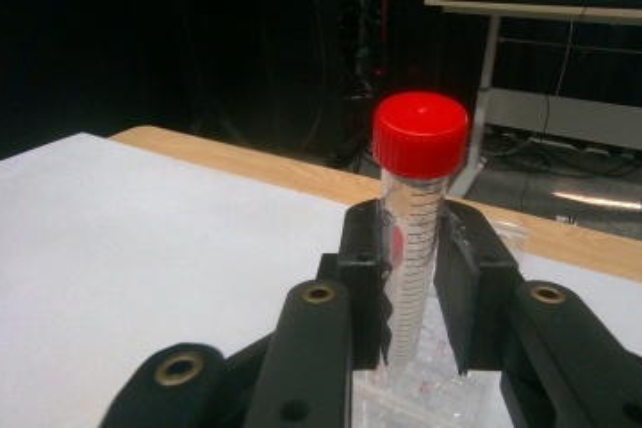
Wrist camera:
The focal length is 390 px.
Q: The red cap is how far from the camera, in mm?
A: 66 millimeters
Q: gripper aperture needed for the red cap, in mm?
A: 17 millimeters
